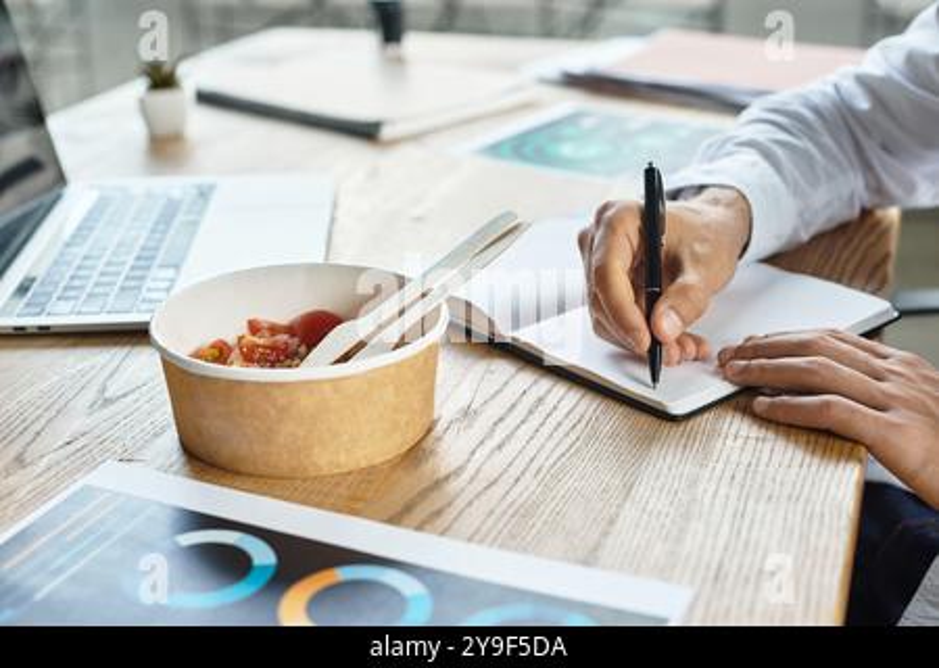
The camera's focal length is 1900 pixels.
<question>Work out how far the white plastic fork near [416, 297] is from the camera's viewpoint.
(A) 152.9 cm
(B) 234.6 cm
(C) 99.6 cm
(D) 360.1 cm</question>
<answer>(C) 99.6 cm</answer>
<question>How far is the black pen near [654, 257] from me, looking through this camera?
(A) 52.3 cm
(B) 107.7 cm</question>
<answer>(B) 107.7 cm</answer>
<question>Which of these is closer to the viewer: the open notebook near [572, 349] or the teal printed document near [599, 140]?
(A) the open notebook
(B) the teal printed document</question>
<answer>(A) the open notebook</answer>
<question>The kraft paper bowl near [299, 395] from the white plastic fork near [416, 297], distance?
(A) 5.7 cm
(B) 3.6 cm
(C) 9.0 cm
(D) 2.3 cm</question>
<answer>(C) 9.0 cm</answer>
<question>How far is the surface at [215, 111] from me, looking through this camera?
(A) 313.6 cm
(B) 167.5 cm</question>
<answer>(B) 167.5 cm</answer>
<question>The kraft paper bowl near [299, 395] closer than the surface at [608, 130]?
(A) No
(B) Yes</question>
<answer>(B) Yes</answer>
